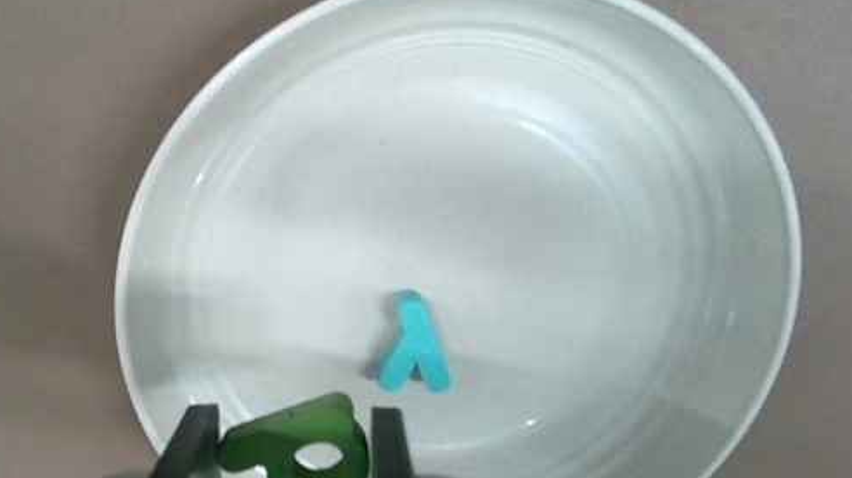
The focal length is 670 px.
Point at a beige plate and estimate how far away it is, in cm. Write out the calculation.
Pixel: (530, 132)
Opposite edges: (148, 170), (796, 300)
Span in pixels = √((796 - 148)² + (300 - 170)²) = 661 px
Physical span ≈ 18.9 cm
Depth = focal length · physical span / span in pixels = 670 · 18.9 / 661 = 19.2 cm
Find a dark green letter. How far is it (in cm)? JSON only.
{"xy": [303, 463], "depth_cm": 15.9}
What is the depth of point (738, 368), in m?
0.208
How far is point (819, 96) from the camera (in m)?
0.205
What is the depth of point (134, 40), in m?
0.190
